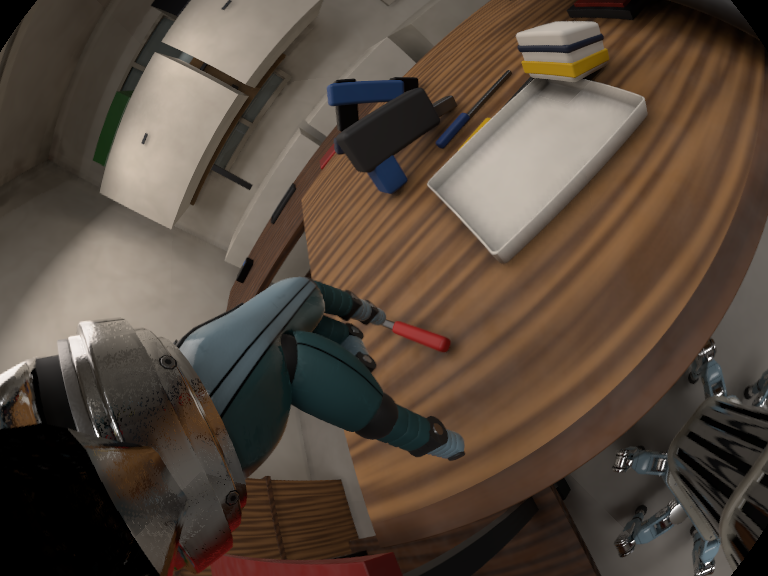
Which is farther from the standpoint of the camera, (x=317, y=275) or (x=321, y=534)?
(x=321, y=534)

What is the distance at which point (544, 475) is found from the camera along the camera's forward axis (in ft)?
0.547

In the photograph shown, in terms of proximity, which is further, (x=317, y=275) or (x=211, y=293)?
(x=211, y=293)

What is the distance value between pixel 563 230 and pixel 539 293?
0.076 meters

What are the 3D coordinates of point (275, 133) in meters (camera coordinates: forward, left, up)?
(2.389, 1.144, 1.629)

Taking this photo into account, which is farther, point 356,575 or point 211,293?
point 211,293

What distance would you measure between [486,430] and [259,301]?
242 millimetres

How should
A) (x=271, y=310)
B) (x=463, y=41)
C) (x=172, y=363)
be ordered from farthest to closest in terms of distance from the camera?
1. (x=463, y=41)
2. (x=271, y=310)
3. (x=172, y=363)

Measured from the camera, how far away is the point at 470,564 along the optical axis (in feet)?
0.791

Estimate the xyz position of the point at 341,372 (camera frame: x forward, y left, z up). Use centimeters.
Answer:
(7.9, 1.3, -2.5)

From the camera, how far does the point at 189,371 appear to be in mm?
46

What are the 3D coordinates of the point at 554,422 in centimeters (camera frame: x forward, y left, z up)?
(18.4, -14.8, -11.7)

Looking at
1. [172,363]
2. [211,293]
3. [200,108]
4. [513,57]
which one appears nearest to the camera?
[172,363]

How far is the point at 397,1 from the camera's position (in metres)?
1.730

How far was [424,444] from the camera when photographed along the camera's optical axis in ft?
0.316

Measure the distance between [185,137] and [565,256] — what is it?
8.542ft

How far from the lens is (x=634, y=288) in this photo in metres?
0.168

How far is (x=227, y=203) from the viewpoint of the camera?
8.751ft

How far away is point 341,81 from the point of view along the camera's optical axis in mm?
589

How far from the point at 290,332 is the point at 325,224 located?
69.4 cm

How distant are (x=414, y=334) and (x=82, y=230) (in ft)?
10.488

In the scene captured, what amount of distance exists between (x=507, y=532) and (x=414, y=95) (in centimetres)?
85.6

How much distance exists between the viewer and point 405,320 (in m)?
0.370
